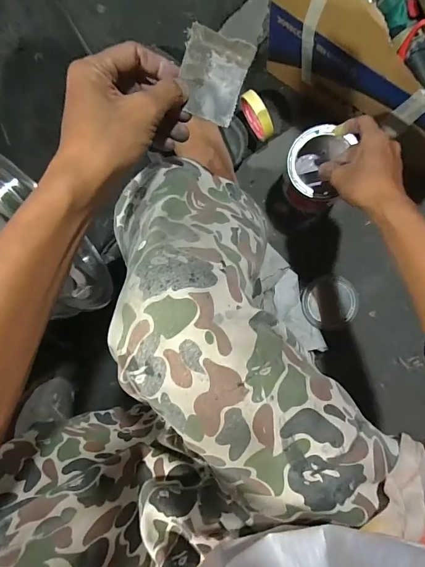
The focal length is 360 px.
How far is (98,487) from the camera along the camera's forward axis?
1.191 feet

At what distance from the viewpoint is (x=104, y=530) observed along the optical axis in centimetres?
35.7

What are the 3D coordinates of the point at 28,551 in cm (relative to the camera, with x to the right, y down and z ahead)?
(-15.6, 22.8, 30.6)

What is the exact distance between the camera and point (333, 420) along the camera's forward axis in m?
0.258

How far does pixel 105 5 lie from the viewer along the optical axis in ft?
2.201

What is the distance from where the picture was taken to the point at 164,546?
33.9 cm

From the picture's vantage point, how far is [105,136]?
0.777ft

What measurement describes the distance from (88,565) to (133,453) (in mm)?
105

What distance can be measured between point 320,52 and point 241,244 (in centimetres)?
36.5

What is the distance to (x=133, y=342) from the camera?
0.731 ft

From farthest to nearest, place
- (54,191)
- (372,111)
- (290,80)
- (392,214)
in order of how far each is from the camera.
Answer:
(290,80)
(372,111)
(392,214)
(54,191)

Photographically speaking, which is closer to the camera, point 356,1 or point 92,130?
point 92,130

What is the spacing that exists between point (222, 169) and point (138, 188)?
0.285 m

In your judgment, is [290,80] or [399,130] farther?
[290,80]

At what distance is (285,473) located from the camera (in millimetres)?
245

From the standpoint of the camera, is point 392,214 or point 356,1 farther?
point 356,1

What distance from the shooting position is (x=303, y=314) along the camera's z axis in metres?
0.642

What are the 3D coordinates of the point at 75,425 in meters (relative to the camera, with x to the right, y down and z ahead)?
(-0.178, 0.184, 0.466)

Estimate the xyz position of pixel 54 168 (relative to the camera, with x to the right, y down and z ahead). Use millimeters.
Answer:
(-101, -74, 231)

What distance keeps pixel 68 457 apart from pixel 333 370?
0.443m

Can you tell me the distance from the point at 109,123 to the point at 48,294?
0.121 m

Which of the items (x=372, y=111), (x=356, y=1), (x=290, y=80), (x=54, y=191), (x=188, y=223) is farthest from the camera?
(x=290, y=80)

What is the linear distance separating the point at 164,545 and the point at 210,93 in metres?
0.413
